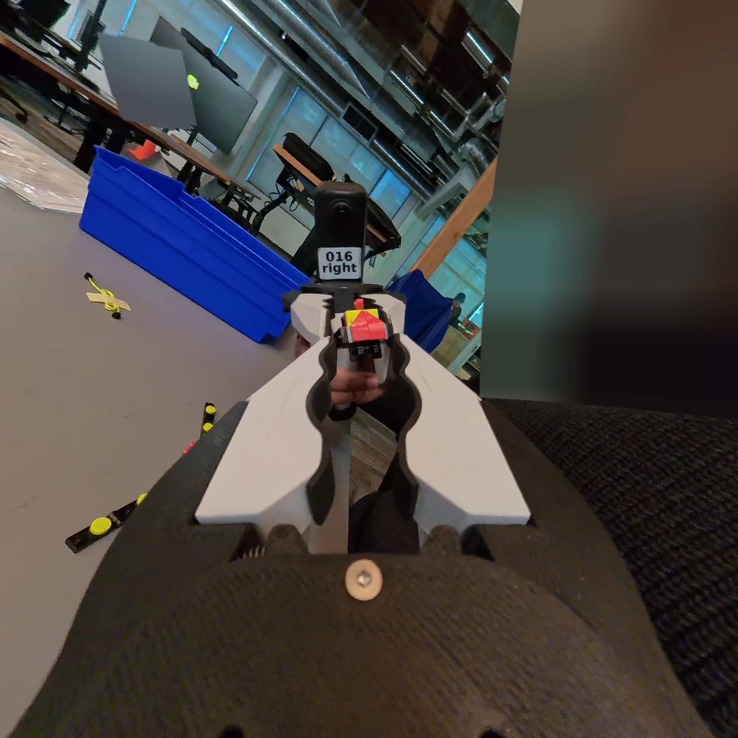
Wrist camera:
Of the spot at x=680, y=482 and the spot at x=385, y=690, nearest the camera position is the spot at x=385, y=690.
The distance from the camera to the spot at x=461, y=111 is 348.2 centimetres.
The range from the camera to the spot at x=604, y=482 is 15.9 centimetres.
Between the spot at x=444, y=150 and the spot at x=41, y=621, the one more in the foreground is the spot at x=41, y=621.
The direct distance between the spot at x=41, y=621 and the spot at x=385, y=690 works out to 16.9 centimetres.
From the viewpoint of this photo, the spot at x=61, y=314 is 26.3 centimetres away.
